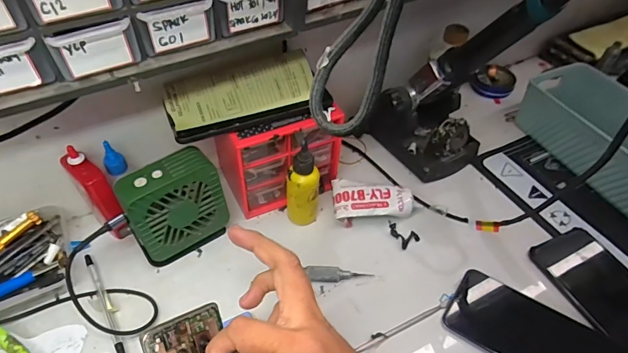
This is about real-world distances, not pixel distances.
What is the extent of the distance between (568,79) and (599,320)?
14.29 inches

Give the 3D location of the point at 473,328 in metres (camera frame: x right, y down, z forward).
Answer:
(0.156, 0.151, 0.403)

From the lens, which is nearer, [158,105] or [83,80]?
[83,80]

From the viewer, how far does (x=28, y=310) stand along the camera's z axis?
1.288 ft

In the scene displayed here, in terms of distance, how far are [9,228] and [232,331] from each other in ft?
1.08

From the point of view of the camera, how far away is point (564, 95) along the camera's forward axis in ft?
2.00

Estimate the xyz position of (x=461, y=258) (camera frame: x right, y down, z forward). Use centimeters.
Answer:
(16.6, 9.6, 47.1)

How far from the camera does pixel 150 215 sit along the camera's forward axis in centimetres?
38.7

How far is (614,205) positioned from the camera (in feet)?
1.73

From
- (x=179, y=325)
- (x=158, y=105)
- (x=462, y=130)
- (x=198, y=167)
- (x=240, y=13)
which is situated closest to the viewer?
(x=179, y=325)

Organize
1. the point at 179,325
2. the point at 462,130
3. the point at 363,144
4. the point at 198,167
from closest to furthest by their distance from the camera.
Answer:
the point at 179,325, the point at 198,167, the point at 462,130, the point at 363,144

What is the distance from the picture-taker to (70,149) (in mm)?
393

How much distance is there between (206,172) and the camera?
40.8 centimetres

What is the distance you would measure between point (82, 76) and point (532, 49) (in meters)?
0.76

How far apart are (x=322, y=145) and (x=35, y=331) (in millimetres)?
355

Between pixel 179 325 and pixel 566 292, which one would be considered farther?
pixel 566 292

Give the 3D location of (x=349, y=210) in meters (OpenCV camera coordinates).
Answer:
(0.040, 0.042, 0.476)

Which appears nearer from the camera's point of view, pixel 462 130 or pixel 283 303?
pixel 283 303

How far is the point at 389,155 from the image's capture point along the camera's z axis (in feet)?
1.90

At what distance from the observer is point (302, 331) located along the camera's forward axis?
0.26 meters

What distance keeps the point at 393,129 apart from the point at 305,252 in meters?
0.20

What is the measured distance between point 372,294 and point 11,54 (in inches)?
14.52

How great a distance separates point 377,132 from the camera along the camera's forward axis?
578mm
